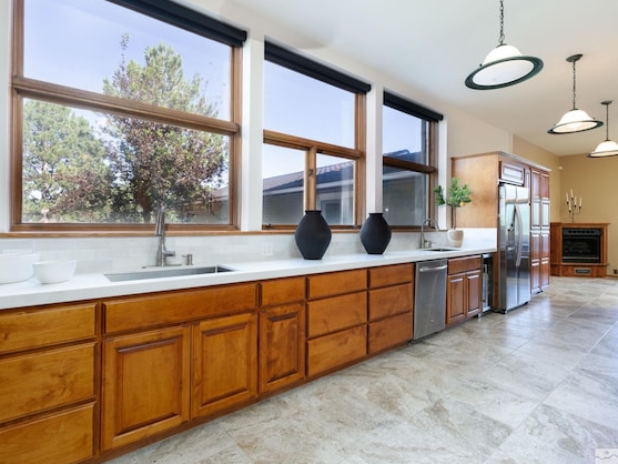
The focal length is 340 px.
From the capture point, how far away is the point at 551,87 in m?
4.38

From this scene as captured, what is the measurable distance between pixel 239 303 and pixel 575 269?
28.3 ft

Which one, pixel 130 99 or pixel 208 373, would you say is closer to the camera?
pixel 208 373

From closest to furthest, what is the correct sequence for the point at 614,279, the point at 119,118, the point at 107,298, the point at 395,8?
the point at 107,298
the point at 119,118
the point at 395,8
the point at 614,279

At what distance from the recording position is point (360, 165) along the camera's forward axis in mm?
3894

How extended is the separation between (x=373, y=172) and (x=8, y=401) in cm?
342

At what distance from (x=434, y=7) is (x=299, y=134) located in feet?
5.05

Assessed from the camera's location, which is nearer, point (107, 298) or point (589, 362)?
point (107, 298)

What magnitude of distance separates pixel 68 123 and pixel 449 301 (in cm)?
371

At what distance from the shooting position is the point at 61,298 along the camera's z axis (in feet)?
4.83

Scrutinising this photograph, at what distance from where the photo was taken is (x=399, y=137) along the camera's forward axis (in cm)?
446

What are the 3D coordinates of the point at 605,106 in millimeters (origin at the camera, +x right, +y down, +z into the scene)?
(4366, -1857, 5041)

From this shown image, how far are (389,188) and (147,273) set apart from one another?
302 centimetres

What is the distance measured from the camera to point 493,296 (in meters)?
4.58

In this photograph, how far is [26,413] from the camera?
141 centimetres

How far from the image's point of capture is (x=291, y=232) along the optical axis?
3.08m

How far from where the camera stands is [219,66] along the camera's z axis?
112 inches

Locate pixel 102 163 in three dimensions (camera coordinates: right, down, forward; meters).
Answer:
(-1.39, -0.46, 2.28)

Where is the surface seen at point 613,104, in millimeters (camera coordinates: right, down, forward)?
(4436, -1854, 4990)

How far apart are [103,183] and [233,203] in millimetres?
947

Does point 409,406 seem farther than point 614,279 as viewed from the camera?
No

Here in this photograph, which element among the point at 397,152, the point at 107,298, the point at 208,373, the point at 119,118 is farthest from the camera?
the point at 397,152

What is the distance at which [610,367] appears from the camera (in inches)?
110
